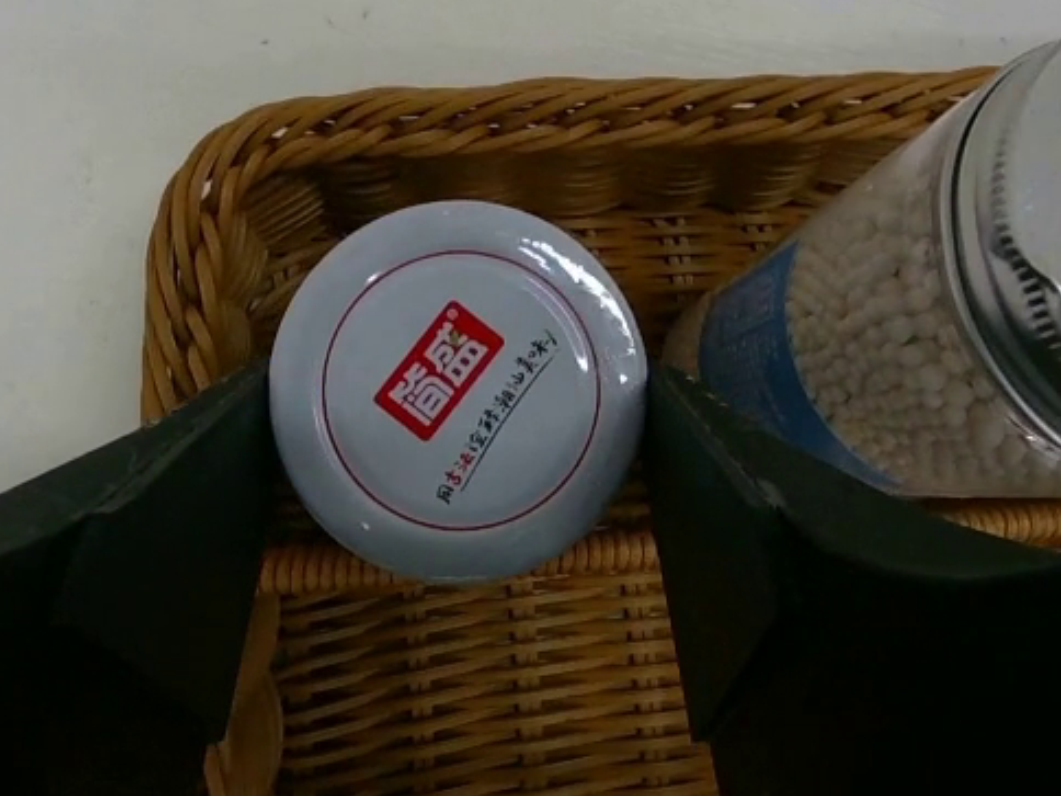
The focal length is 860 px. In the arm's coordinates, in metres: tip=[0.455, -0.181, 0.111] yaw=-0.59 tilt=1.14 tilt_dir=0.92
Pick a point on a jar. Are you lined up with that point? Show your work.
Jar: at (457, 358)
Spot straight below the gripper: (460, 383)
Error right in the image ≈ -0.002 m
Error up in the image ≈ 0.001 m
Image right, in the arm's axes = (cos(yaw), sin(yaw)) = (cos(-0.59), sin(-0.59)) = (0.831, -0.556)
Image up, in the arm's axes = (-sin(yaw), cos(yaw)) = (0.556, 0.831)
Move = error right · image right + error up · image up = -0.002 · (0.831, -0.556) + 0.001 · (0.556, 0.831) = (-0.001, 0.002) m
New position = tip + move = (0.455, -0.181) + (-0.001, 0.002) = (0.454, -0.179) m
Length of the move = √((-0.001)² + 0.002²) = 0.002 m
Lined up (within 0.02 m)? 0.002 < 0.02, so yes
